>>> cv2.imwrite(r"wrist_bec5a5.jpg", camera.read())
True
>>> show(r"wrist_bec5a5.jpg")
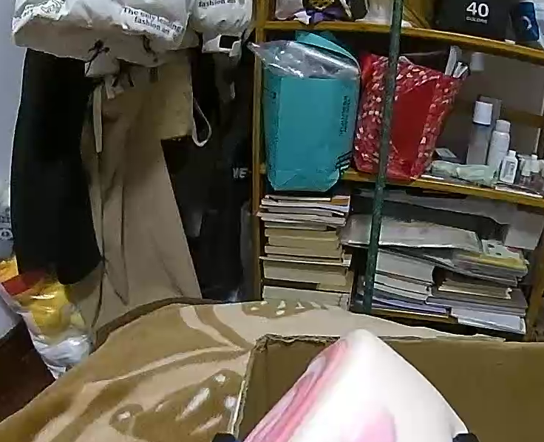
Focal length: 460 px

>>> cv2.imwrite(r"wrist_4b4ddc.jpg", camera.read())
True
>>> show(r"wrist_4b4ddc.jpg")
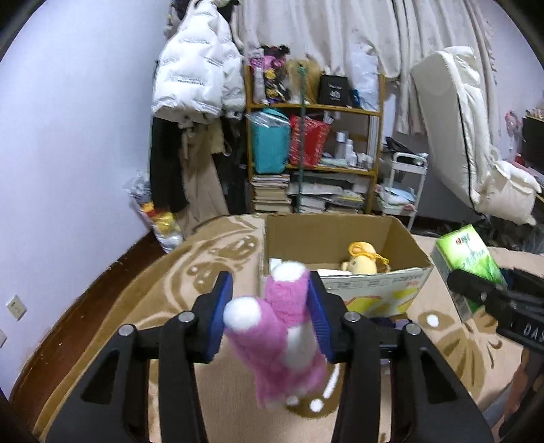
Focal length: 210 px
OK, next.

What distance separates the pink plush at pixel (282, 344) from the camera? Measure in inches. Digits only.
4.0

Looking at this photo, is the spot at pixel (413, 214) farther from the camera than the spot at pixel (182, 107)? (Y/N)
Y

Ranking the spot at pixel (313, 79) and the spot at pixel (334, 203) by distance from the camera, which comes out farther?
spot at pixel (334, 203)

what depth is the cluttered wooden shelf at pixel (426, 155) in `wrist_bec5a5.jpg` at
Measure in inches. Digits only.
36.2

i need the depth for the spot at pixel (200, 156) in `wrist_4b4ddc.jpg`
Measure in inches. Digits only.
38.9

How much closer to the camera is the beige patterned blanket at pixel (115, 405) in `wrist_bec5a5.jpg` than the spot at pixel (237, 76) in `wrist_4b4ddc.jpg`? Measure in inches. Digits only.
17.0

